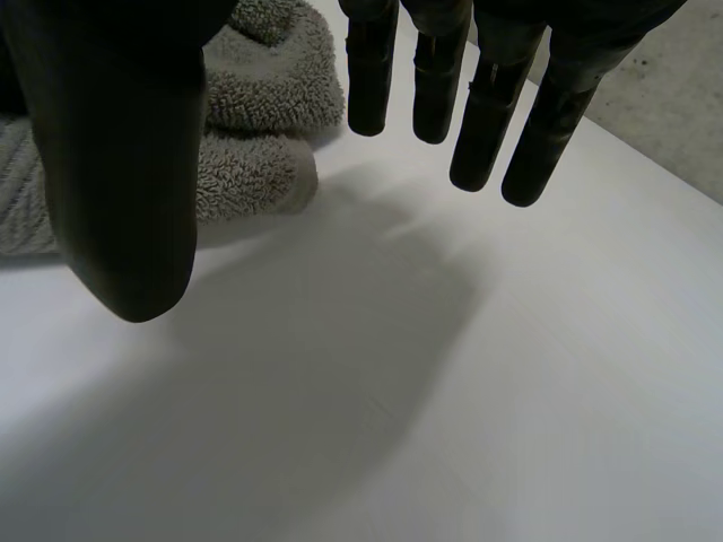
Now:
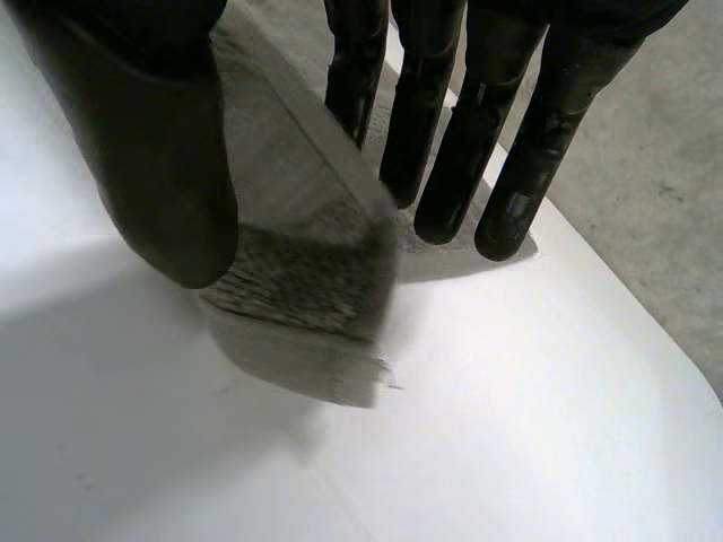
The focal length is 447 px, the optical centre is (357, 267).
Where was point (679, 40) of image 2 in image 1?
out of view
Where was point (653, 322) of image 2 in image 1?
out of view
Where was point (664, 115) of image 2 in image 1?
out of view
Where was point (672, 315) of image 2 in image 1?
out of view
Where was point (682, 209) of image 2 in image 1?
out of view
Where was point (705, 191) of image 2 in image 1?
out of view
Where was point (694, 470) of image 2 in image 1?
out of view
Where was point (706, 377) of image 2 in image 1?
out of view
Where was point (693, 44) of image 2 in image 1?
out of view
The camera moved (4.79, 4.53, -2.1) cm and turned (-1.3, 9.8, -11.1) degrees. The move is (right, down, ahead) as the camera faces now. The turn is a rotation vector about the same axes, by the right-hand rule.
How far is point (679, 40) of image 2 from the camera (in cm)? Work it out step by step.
Same point in image 1: out of view, so can't triangulate
Depth by eye ≈ 47.8 cm
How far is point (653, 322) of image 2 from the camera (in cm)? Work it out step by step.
Same point in image 1: out of view, so can't triangulate
Depth by eye ≈ 54.3 cm
